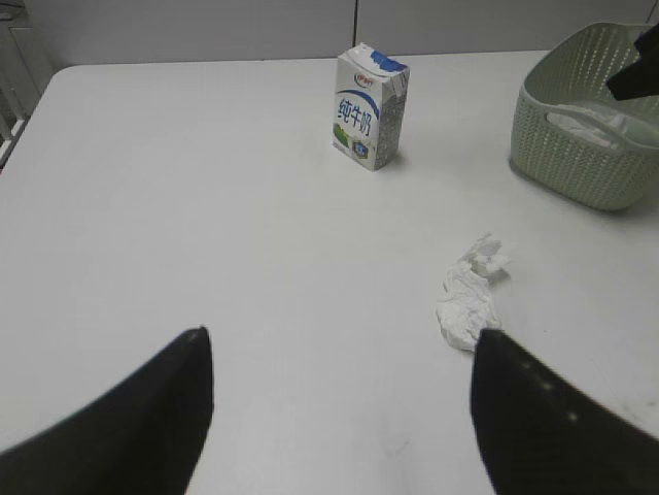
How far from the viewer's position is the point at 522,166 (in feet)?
1.681

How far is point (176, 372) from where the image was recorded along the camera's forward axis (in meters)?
0.096

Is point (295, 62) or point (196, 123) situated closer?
point (196, 123)

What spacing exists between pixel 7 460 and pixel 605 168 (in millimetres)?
478

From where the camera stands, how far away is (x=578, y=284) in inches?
17.09

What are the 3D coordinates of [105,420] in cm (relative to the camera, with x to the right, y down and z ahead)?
(-3.5, 2.9, 7.9)

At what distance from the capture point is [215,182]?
0.511 meters

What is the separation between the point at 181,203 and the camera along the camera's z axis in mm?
489

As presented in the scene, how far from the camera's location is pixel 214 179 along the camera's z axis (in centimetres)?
51.2

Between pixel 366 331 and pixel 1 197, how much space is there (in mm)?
373

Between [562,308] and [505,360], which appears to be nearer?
[505,360]

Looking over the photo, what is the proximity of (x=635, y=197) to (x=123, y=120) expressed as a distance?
1.750 ft

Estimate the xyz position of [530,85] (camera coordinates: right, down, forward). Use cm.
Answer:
(19.1, -14.1, 49.1)

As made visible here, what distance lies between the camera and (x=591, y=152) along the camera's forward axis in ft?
1.450

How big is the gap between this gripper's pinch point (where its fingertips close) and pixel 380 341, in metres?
0.280

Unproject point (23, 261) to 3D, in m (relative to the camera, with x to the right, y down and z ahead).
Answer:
(-0.266, 0.025, 0.438)

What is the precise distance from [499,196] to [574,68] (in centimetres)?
18.8

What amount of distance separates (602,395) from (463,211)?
7.67 inches

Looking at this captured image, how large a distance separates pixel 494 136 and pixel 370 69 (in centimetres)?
18.3

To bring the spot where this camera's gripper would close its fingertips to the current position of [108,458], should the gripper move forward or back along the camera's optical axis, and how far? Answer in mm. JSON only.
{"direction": "back", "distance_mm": 50}

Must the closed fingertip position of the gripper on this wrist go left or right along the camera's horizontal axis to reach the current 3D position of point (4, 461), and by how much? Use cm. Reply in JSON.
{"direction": "left", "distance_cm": 4.6}

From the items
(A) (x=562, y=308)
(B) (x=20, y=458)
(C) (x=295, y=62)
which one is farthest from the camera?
(C) (x=295, y=62)

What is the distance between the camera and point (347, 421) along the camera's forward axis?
0.352m

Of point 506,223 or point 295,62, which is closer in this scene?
point 506,223

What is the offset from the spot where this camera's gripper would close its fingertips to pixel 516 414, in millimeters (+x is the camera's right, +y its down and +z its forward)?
(32, 1, -26)

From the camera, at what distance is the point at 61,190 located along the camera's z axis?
19.58 inches

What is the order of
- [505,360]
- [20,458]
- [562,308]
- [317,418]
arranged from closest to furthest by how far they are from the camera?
[20,458]
[505,360]
[317,418]
[562,308]
